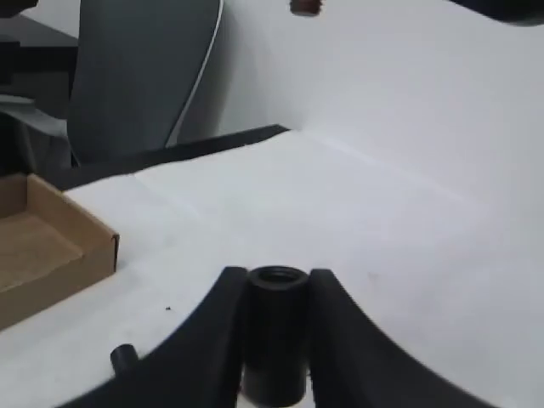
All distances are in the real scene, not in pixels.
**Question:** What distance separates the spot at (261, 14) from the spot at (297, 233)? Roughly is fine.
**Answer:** approx. 21 in

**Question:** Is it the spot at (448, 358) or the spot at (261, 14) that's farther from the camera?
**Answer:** the spot at (261, 14)

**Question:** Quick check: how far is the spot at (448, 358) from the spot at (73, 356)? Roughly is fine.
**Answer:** approx. 12 in

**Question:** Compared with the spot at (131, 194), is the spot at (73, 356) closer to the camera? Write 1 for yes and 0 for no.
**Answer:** 1

